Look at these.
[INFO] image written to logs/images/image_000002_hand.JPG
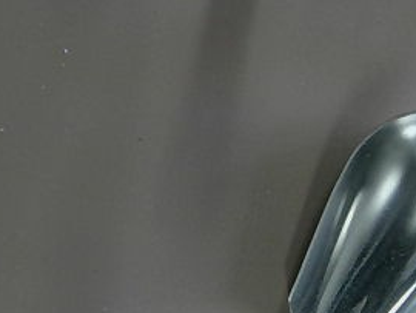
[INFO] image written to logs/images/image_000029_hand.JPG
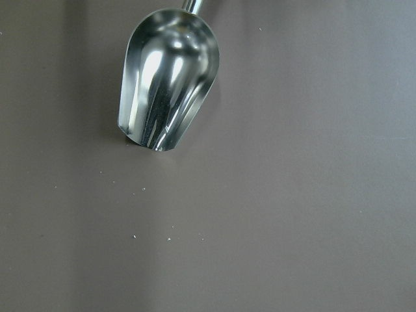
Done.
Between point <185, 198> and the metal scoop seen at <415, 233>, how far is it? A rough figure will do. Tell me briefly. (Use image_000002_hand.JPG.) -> ~5in
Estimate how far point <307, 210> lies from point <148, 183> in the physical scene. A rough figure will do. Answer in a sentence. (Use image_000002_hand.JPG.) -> I get 4in.
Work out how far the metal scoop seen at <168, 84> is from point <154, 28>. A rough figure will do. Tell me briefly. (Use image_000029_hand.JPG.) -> approx 2in
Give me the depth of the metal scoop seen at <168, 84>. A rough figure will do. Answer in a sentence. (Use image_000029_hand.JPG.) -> It's roughly 13in from the lens.
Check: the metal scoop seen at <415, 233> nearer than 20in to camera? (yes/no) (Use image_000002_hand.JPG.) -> Yes
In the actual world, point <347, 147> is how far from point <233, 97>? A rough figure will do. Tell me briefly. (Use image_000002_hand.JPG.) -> Close to 3in.
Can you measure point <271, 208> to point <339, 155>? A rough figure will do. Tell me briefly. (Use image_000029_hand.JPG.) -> Close to 4in.
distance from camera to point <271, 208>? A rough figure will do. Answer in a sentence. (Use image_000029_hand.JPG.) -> It's about 14in away.
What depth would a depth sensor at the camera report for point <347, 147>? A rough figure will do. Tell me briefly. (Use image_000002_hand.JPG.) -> Roughly 16in.
